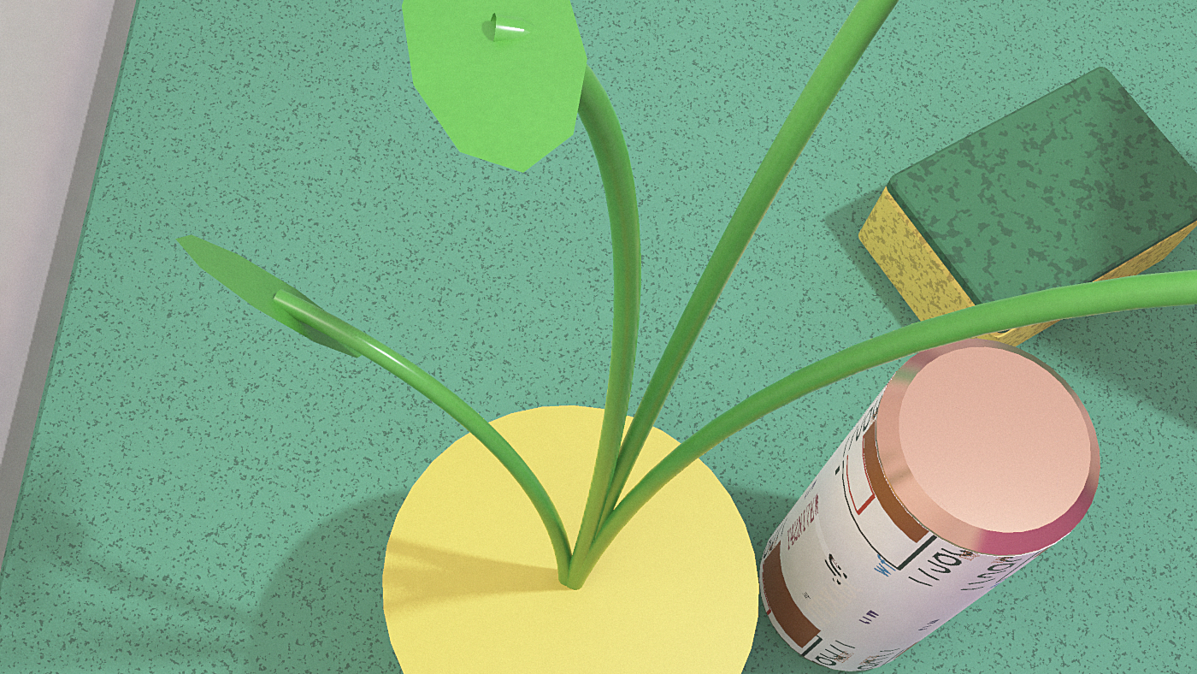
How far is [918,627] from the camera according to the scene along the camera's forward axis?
1.283 feet

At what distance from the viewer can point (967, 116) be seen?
53.6 centimetres

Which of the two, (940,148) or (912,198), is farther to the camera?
(940,148)

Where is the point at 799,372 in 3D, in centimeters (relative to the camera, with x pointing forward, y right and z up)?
(22.3, 3.1, -0.5)

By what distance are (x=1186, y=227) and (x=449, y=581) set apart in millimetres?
281

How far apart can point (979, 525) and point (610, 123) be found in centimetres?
18.8

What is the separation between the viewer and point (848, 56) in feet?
0.580

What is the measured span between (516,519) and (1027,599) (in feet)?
0.609

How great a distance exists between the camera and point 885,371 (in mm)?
489

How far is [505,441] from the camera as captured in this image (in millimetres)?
303

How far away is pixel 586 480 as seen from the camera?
0.373m

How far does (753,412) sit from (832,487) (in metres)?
0.141

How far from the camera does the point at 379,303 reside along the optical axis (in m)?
0.478

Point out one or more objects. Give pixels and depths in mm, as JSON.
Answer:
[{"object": "sponge", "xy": [1034, 204], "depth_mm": 475}]

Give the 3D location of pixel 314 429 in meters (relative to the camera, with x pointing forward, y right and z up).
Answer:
(0.458, -0.088, -0.029)

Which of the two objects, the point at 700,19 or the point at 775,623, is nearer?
the point at 775,623

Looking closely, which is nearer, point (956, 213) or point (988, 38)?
point (956, 213)

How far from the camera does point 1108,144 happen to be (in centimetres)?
48.8
